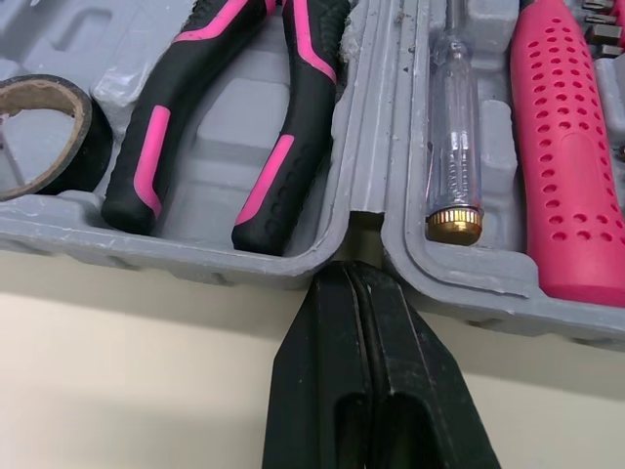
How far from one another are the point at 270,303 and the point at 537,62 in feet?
0.331

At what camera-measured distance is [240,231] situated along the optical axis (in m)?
0.085

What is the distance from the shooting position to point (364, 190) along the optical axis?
0.284 ft

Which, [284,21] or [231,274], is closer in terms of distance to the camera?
[231,274]

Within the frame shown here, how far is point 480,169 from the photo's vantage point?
0.330ft

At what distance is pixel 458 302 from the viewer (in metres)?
0.074

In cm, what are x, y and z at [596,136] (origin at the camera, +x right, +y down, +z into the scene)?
(7.2, -2.5, 9.7)

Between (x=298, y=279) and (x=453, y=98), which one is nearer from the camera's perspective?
(x=298, y=279)

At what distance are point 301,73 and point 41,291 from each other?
89 millimetres

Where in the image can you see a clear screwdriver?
(451, 117)

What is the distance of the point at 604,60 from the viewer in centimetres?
11.3

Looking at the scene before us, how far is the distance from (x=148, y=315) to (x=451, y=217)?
7.7cm

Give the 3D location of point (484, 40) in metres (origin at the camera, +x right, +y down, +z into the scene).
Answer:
(0.054, -0.062, 0.120)

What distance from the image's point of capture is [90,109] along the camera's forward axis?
10.4 centimetres

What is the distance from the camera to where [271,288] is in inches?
3.89

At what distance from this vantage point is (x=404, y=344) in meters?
0.066
